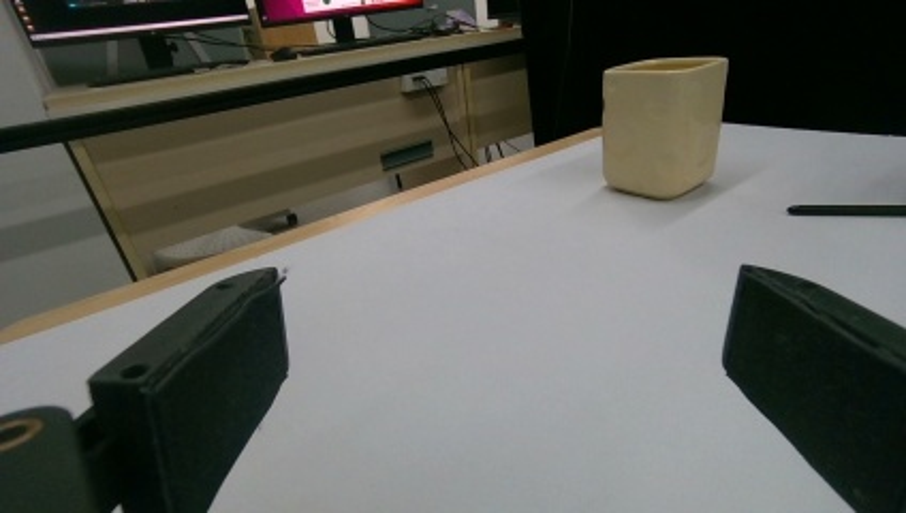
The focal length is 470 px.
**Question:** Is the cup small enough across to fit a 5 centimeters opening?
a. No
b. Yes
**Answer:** a

